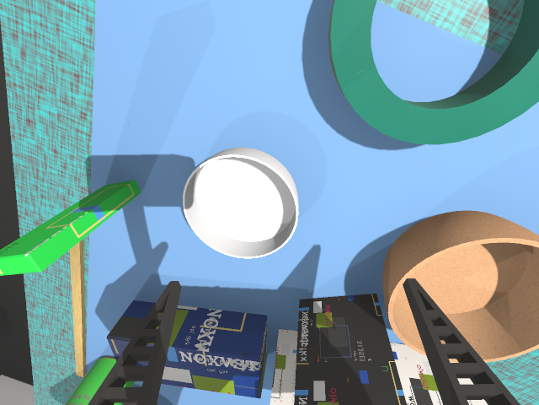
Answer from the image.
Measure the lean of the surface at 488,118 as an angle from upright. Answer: about 90°
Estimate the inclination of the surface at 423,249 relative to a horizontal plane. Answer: about 87°
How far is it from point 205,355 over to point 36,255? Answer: about 155 mm
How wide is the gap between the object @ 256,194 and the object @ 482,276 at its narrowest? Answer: about 71 mm
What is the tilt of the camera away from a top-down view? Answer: about 29°
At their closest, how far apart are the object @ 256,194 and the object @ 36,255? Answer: about 43 mm
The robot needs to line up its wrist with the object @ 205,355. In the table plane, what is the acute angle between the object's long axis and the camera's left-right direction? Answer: about 0°
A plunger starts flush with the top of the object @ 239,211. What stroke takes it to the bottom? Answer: about 18 mm
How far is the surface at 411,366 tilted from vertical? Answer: about 0°
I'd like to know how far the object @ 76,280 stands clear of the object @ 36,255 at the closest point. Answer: about 56 mm
